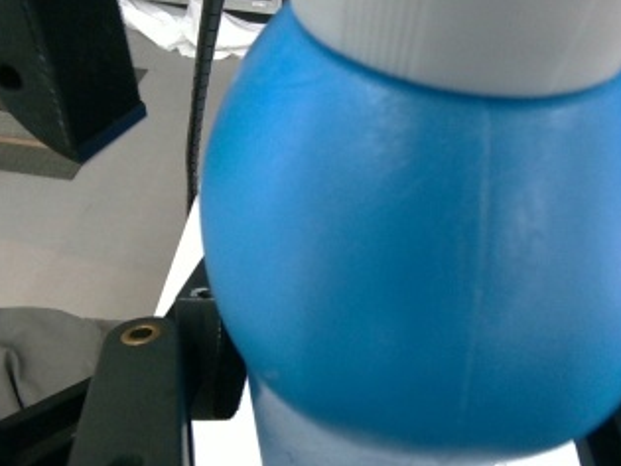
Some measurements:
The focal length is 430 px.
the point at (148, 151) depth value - 139.2 cm
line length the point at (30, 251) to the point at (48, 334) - 90.3 cm
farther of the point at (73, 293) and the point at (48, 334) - The point at (73, 293)
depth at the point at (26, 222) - 120.9 cm
